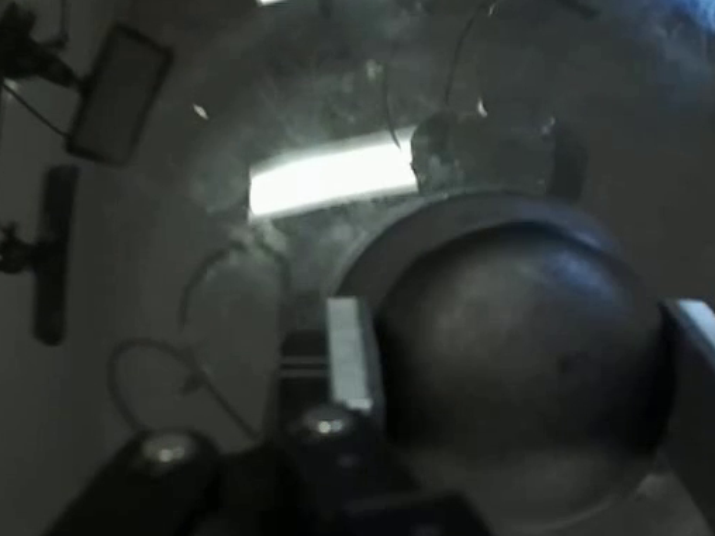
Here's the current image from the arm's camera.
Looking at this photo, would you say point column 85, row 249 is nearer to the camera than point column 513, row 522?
no
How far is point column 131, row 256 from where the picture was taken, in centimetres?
about 23.8 centimeters
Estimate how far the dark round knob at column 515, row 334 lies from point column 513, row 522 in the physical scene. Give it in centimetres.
about 2.9 centimeters
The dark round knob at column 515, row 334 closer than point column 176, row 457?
no
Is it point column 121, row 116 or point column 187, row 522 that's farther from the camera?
point column 121, row 116
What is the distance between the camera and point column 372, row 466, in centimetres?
about 11.7 centimeters
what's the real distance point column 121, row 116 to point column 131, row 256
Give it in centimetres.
about 3.3 centimeters
